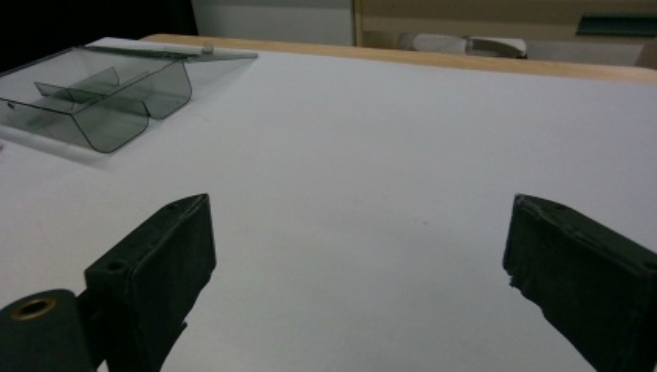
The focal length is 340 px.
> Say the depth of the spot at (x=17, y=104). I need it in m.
0.290
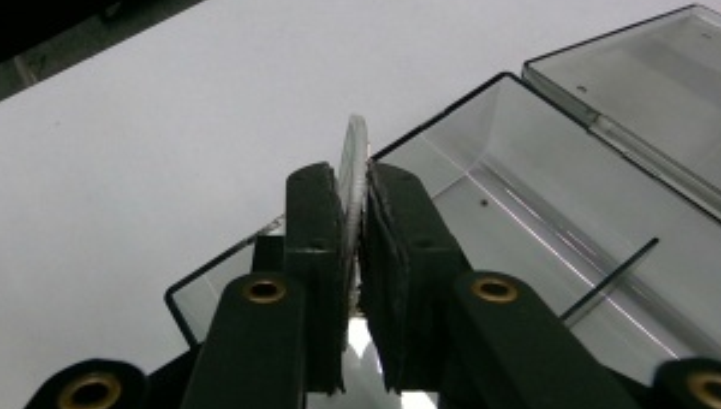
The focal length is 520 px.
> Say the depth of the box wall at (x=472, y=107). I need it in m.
0.163
